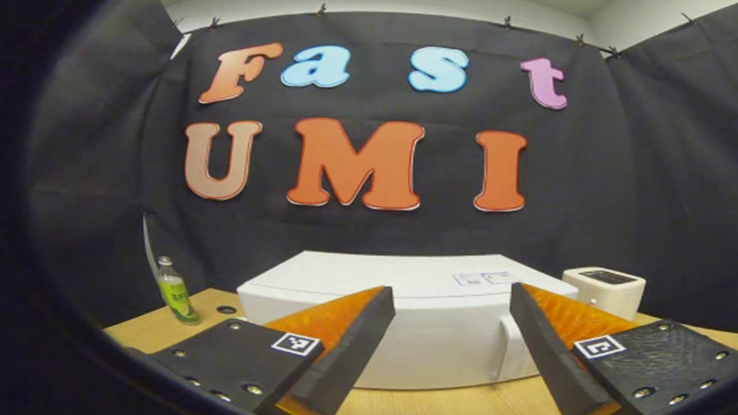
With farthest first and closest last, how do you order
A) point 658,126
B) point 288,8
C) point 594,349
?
point 288,8 > point 658,126 > point 594,349

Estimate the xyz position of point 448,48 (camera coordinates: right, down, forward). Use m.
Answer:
(0.278, -0.707, 0.923)

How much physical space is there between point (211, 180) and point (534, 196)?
114.5cm

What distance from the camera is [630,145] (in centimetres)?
85.4

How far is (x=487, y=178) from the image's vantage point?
0.885 m

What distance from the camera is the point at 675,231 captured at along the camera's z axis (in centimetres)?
63.5

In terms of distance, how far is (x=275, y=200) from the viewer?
87.6cm

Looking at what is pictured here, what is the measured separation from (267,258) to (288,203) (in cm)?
21.6

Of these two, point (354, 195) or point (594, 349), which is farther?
point (354, 195)

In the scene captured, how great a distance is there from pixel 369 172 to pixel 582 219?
835mm

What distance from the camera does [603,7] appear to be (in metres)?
1.189

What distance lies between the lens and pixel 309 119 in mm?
887

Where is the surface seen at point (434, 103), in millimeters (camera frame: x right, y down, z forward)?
(211, -401, 894)

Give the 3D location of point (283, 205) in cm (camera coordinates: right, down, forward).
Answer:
(-27.3, -0.1, 87.6)

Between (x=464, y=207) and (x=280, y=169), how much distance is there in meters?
0.608

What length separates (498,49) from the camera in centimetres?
92.8

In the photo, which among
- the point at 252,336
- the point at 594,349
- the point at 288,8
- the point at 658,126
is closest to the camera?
the point at 594,349

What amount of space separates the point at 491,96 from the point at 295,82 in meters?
0.721

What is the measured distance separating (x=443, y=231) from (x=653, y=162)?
3.325 ft

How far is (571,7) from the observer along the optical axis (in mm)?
1384

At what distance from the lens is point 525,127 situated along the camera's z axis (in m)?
0.893

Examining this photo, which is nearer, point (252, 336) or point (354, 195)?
point (252, 336)

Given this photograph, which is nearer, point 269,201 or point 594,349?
point 594,349
